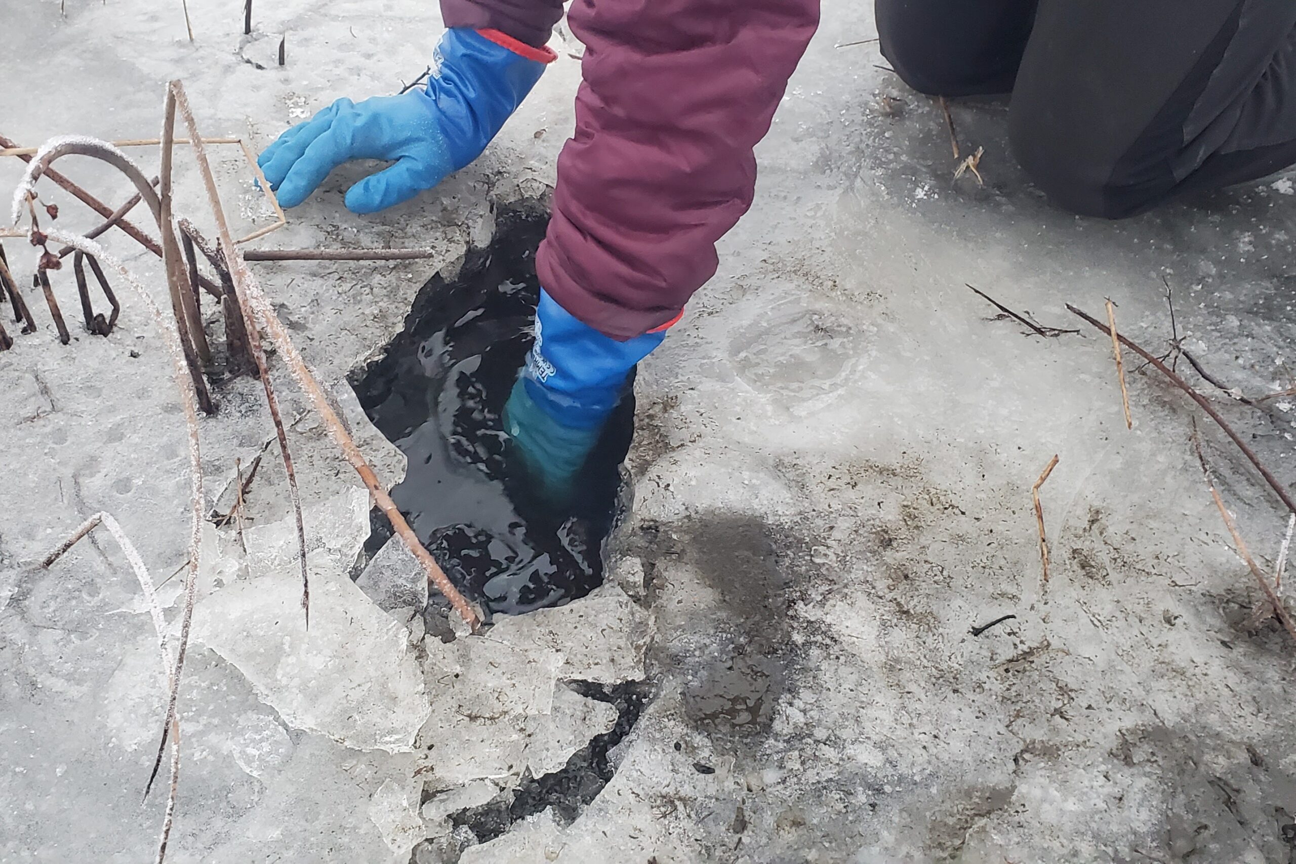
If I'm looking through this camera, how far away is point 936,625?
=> ~114.7 centimetres
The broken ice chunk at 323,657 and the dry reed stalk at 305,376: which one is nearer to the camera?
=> The dry reed stalk
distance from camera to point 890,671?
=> ~110.7 centimetres
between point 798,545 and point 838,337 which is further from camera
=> Point 838,337
